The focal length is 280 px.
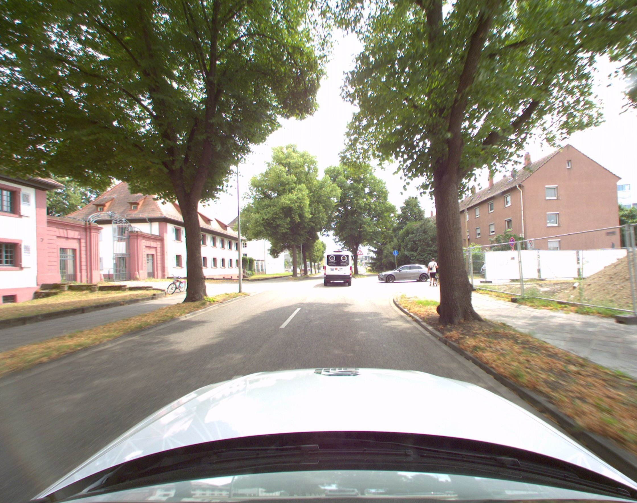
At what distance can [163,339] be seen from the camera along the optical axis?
6.32m

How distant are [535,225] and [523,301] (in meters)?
24.4

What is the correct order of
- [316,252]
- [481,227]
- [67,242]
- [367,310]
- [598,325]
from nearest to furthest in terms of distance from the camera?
[598,325], [367,310], [67,242], [481,227], [316,252]

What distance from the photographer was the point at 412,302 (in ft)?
31.8

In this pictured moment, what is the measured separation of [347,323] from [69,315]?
31.2ft

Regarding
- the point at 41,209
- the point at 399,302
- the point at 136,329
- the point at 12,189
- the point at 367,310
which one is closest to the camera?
the point at 136,329

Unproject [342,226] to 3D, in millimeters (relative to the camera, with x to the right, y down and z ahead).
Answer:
(3862, -3853, 43519)

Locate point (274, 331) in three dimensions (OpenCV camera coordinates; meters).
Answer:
(-1.02, 1.85, 6.47)

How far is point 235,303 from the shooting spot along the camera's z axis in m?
12.2

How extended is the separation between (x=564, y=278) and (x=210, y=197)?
67.7 ft

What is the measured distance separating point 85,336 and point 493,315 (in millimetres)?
9688

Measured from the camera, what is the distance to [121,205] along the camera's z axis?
31.4 metres

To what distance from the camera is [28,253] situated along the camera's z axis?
17.1m

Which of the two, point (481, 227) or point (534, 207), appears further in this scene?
point (481, 227)

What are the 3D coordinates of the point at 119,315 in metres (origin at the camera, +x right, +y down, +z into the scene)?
(-6.52, 2.11, 9.40)

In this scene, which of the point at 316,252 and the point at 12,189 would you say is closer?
the point at 12,189

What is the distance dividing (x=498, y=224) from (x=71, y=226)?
1593 inches

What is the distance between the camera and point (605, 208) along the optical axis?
2659cm

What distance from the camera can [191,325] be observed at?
770cm

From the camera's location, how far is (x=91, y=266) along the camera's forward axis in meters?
21.3

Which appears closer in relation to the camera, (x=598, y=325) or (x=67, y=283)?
(x=598, y=325)

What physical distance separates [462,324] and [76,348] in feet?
25.2

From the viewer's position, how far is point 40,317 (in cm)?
883
